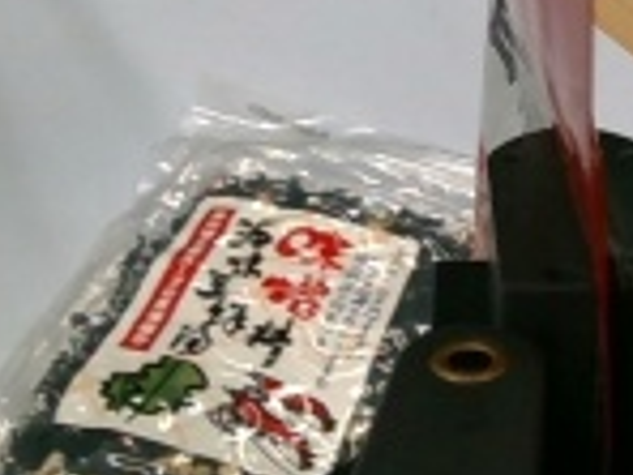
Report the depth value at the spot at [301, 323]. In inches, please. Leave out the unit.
14.6
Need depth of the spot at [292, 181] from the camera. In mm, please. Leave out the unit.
434
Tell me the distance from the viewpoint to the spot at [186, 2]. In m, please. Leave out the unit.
0.561
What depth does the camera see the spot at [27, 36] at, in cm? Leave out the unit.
54.8
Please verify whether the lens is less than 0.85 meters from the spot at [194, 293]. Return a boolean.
True
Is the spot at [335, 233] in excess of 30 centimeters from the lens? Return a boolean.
True
